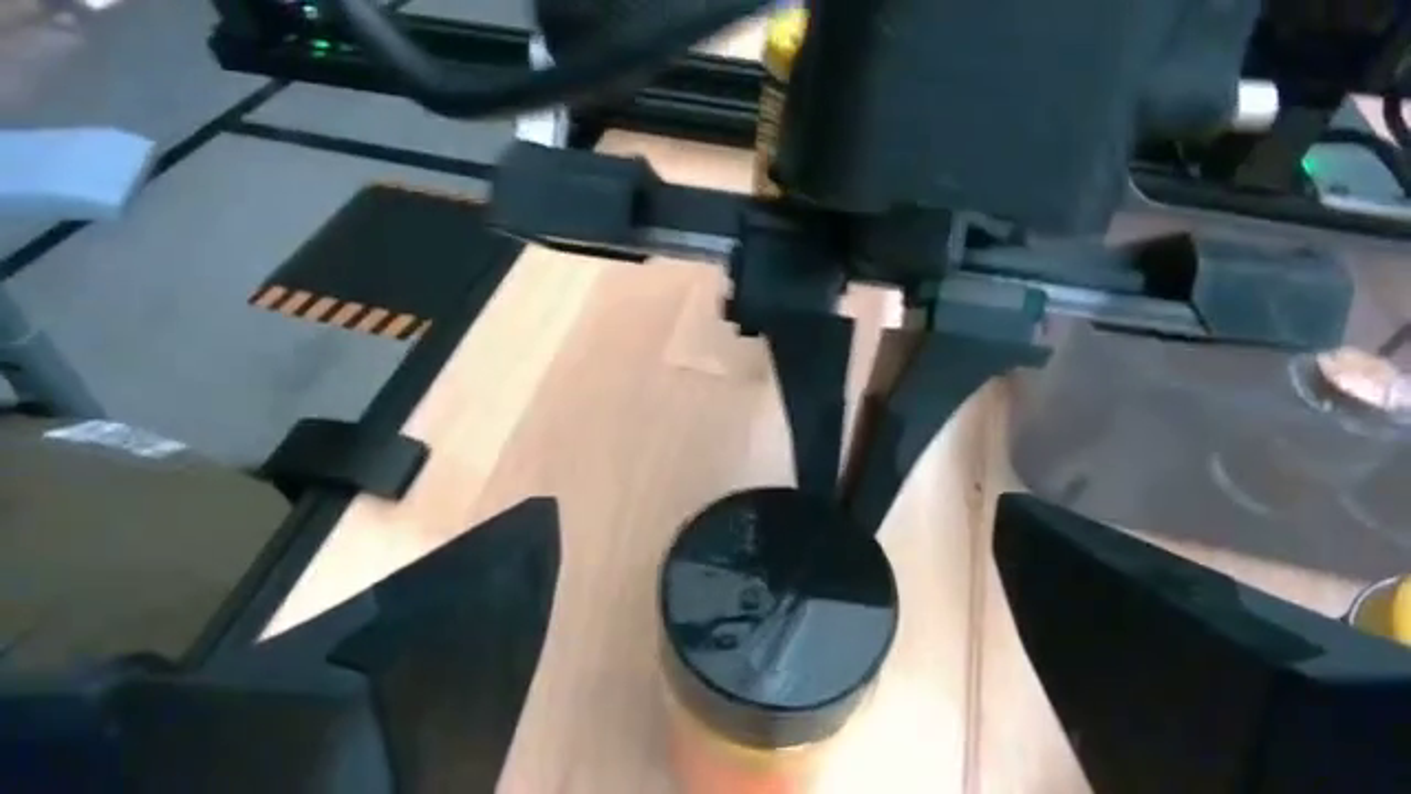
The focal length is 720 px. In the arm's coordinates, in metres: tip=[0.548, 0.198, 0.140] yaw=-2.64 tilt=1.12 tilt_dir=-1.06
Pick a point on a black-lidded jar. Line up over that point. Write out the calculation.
Black-lidded jar: at (777, 618)
Going straight down, the gripper lands at: (770, 605)
Gap right in the picture ≈ 0.001 m
Gap up in the picture ≈ -0.003 m
Picture right, in the arm's axes = (cos(yaw), sin(yaw)) = (cos(-2.64), sin(-2.64)) = (-0.877, -0.481)
Picture up, in the arm's axes = (-sin(yaw), cos(yaw)) = (0.481, -0.877)
Move = gap right × picture right + gap up × picture up = 0.001 × (-0.877, -0.481) + (-0.003) × (0.481, -0.877) = (-0.002, 0.002) m
Target = tip + move = (0.548, 0.198) + (-0.002, 0.002) = (0.546, 0.200) m
Distance to move = √((-0.002)² + 0.002²) = 0.003 m
Already lined up (within 0.02 m)? 0.003 < 0.02, so yes
